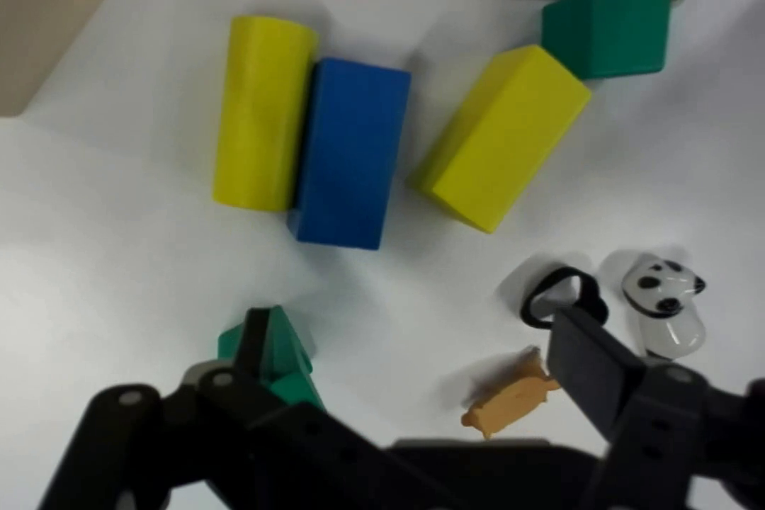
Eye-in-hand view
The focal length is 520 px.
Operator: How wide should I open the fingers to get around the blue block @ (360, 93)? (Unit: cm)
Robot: 3.1 centimetres
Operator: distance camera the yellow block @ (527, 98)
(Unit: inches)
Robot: 6.9 inches
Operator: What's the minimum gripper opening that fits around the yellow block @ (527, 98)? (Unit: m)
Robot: 0.036 metres
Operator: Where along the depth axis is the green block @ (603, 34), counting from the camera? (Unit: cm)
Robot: 17.5 centimetres
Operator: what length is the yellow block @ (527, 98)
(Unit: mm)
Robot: 61 millimetres
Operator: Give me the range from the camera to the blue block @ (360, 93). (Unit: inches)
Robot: 6.5 inches
